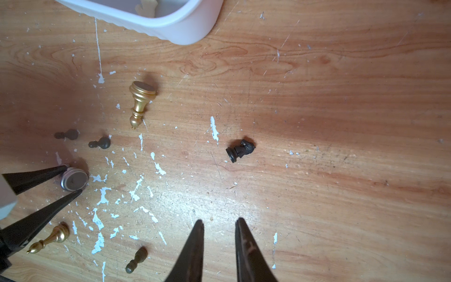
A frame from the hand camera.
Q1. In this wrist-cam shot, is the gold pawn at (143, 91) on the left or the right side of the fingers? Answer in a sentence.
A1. To grasp the gold pawn at (143, 91), the jaws have to slide left.

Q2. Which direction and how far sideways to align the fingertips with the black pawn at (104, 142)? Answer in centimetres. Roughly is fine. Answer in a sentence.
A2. Laterally, the black pawn at (104, 142) lies away from the gripper tips by 16 cm left.

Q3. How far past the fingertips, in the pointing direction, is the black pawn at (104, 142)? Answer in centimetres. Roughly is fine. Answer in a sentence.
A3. Moving straight along its axis, the tool tip reaches the level of the black pawn at (104, 142) after 13 cm.

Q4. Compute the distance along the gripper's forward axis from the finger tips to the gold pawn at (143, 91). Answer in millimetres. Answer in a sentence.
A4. Counting only the direction the gripper points, the gold pawn at (143, 91) is ahead of the jaw tips by 122 mm.

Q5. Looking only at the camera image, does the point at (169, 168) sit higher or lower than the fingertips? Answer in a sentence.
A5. In the camera image, the point at (169, 168) appears higher than the fingertips.

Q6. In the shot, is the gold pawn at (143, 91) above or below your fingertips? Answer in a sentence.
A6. In the shot, the gold pawn at (143, 91) is above the fingertips.

